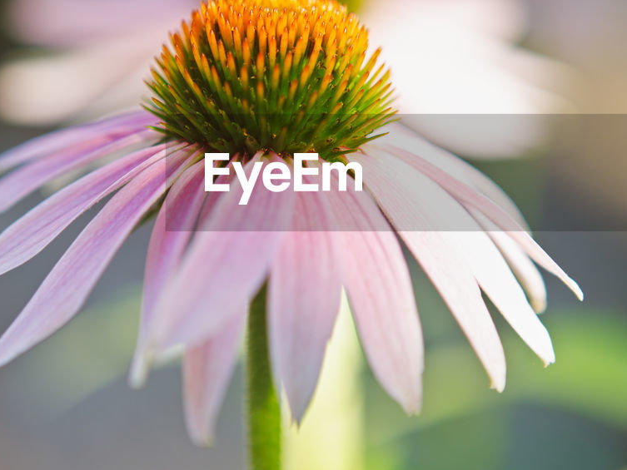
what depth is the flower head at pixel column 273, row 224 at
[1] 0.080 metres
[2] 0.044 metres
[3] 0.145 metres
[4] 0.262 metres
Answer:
3
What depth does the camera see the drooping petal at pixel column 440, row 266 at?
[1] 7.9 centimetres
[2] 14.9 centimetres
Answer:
2
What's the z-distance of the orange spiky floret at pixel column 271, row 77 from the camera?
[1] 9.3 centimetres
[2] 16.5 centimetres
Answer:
2
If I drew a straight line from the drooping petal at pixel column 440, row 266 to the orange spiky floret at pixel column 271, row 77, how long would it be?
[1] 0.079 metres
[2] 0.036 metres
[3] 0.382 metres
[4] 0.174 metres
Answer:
2
